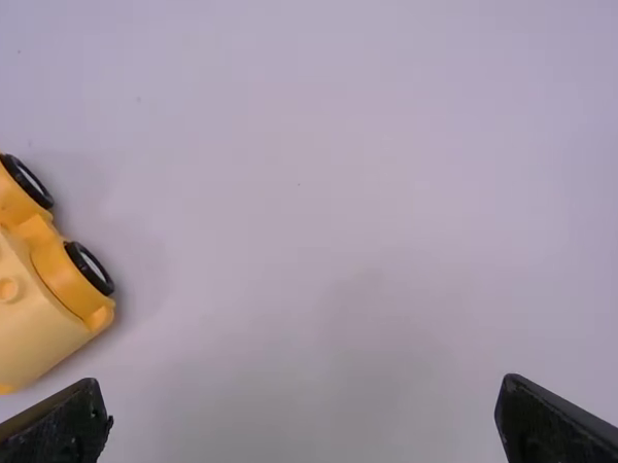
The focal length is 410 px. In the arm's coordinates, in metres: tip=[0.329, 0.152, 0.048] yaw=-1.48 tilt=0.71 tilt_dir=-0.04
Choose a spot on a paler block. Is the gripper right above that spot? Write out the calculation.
Paler block: at (13, 310)
Going straight down, the gripper lands at: (280, 379)
Gap right in the picture: about -0.095 m
Gap up in the picture: about 0.026 m
Picture right, in the arm's axes = (cos(yaw), sin(yaw)) = (cos(-1.48), sin(-1.48)) = (0.091, -0.996)
Picture up, in the arm's axes = (-sin(yaw), cos(yaw)) = (0.996, 0.091)
Move = gap right * picture right + gap up * picture up = -0.095 * (0.091, -0.996) + 0.026 * (0.996, 0.091) = (0.017, 0.097) m
Goal = tip + move = (0.329, 0.152) + (0.017, 0.097) = (0.346, 0.249) m
Length of the move = sqrt(0.017^2 + 0.097^2) = 0.098 m
Lined up (within 0.02 m)? 0.098 >= 0.02, so no
